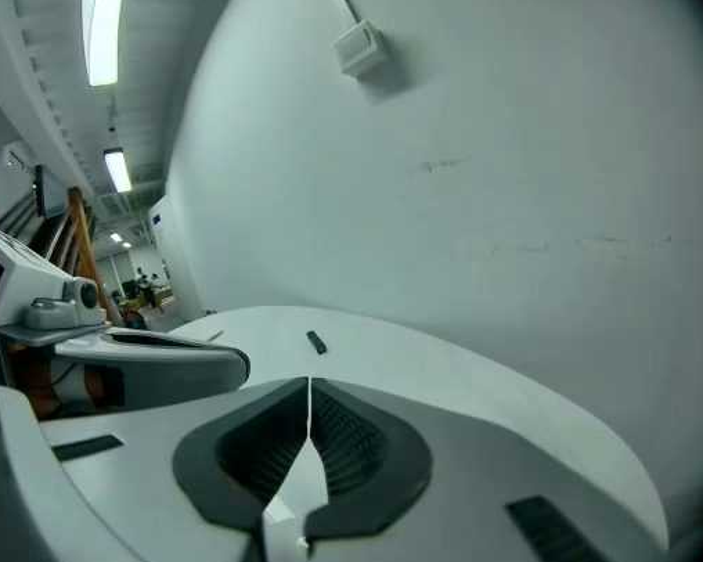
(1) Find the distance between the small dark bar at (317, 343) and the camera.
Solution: 16.9 inches
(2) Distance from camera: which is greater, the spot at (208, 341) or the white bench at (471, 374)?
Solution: the spot at (208, 341)
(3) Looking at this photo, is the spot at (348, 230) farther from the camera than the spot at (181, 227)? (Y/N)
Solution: N
